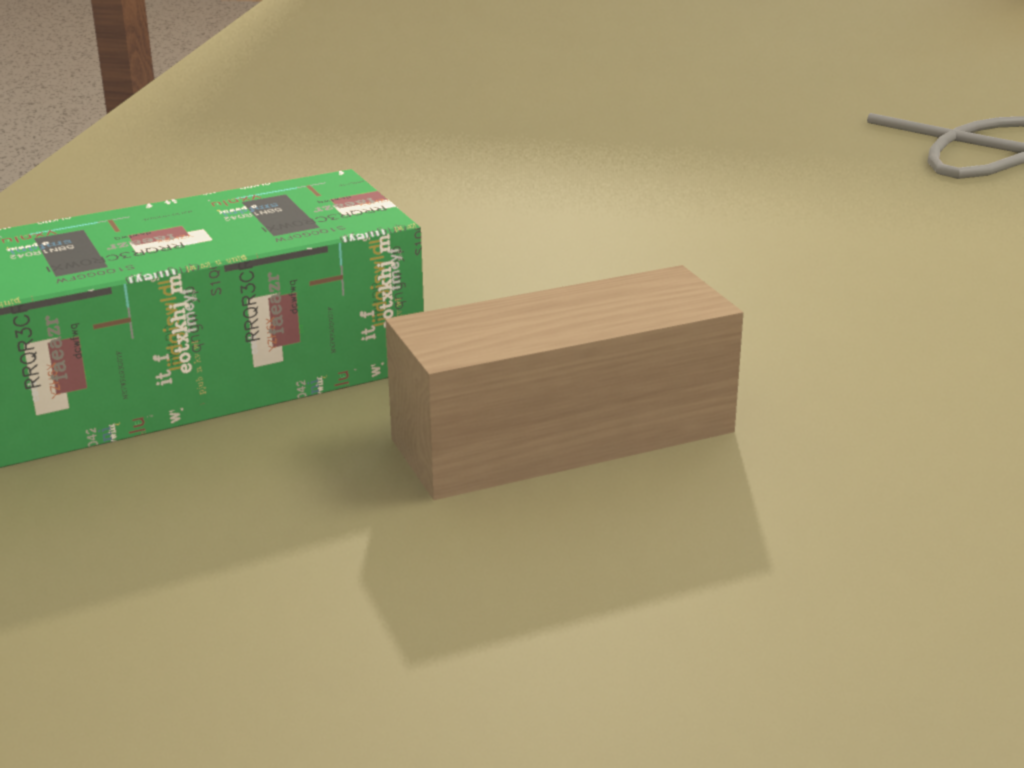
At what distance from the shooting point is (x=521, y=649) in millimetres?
295

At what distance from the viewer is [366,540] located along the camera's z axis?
12.94 inches

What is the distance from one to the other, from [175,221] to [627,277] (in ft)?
0.379

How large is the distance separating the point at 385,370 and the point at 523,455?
0.202ft

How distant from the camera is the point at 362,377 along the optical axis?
1.281 ft

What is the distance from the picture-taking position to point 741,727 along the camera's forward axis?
0.274m

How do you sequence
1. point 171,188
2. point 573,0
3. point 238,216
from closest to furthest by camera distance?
point 238,216 < point 171,188 < point 573,0

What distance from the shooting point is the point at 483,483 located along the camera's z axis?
1.135ft

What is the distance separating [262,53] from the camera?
2.192 ft

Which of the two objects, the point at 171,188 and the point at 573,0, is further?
the point at 573,0

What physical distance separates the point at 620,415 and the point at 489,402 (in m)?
0.035

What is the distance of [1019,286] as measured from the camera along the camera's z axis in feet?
1.456

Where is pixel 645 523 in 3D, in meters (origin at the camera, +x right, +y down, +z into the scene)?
(0.030, 0.031, 0.334)

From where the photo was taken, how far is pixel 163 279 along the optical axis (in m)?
0.354

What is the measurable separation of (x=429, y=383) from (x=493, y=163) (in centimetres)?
22.7

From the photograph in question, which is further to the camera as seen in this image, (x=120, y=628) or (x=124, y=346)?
(x=124, y=346)

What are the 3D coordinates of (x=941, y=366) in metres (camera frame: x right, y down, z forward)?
(0.114, -0.005, 0.399)

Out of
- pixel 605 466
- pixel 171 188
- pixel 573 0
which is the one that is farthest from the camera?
pixel 573 0

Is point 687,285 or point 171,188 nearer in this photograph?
point 687,285

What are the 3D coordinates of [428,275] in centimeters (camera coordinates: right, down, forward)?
(-2.5, -3.3, 45.4)

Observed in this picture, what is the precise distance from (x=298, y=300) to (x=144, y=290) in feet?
0.127

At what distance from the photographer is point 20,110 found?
2.753 metres

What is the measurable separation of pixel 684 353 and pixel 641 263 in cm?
11.2
